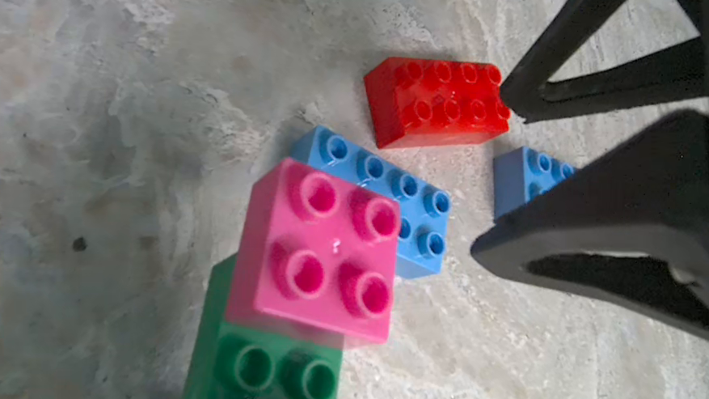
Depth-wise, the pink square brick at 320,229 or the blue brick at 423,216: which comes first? Pretty sure it's the pink square brick.
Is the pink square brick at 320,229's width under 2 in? yes
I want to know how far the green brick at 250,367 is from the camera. The camera is 10.8 cm from the green brick at 250,367.
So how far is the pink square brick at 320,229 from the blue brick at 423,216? I'd say 10.3 cm.
